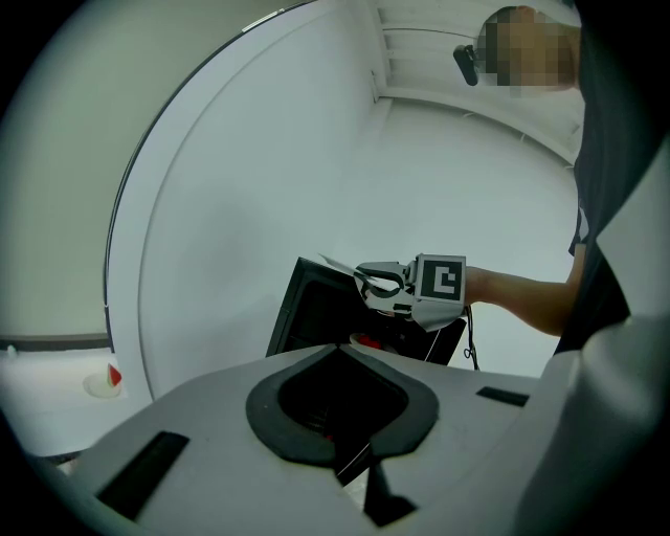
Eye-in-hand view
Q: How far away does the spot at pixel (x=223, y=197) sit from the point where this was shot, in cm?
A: The depth is 44.0 centimeters.
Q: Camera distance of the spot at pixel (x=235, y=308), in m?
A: About 0.589 meters from the camera.
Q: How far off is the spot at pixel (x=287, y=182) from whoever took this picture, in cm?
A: The depth is 66.0 centimeters.
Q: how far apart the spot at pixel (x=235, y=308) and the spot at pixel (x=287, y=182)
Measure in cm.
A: Roughly 60.3 centimeters in a straight line.
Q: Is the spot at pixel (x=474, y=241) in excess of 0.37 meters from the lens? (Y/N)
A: Y
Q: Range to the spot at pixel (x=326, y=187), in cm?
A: Estimated at 93.0 centimeters.
